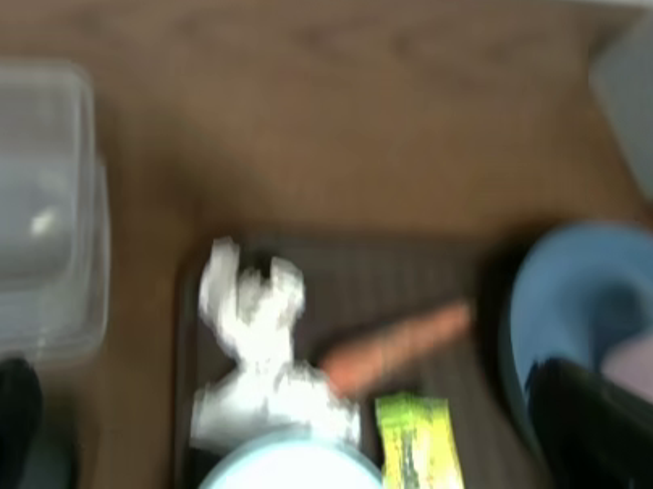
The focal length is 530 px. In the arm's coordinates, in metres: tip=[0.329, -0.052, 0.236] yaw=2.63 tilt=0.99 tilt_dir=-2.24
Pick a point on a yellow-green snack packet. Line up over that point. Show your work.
Yellow-green snack packet: pixel (424, 467)
Going straight down, the gripper lands at: (184, 459)
Offset right in the picture ≈ 0.143 m
Offset up in the picture ≈ -0.002 m
Picture right, in the arm's axes = (cos(yaw), sin(yaw)) = (cos(2.63), sin(2.63)) = (-0.872, 0.490)
Picture up, in the arm's axes = (-sin(yaw), cos(yaw)) = (-0.490, -0.872)
Move = offset right · picture right + offset up · picture up = 0.143 · (-0.872, 0.490) + (-0.002) · (-0.490, -0.872) = (-0.124, 0.072) m
New position = tip + move = (0.329, -0.052) + (-0.124, 0.072) = (0.205, 0.020) m
Length of the move = √((-0.124)² + 0.072²) = 0.143 m
Lined up before moving (within 0.02 m)? 0.143 ≥ 0.02, so no
